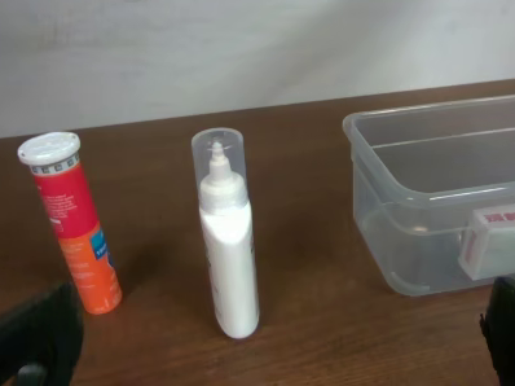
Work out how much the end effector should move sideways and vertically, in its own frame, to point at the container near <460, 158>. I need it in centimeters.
right 16.6; down 10.9
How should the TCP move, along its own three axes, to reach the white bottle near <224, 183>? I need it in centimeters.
left 3.5; down 4.8; forward 13.7
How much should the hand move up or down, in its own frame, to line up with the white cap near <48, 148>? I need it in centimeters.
down 3.5
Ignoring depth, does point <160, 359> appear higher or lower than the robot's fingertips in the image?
lower
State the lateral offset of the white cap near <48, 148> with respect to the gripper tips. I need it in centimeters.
left 14.2
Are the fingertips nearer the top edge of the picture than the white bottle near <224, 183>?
no
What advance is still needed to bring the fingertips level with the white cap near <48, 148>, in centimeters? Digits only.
15.5
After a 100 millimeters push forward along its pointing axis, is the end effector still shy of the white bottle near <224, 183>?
yes
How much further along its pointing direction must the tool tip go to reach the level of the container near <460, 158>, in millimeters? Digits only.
288
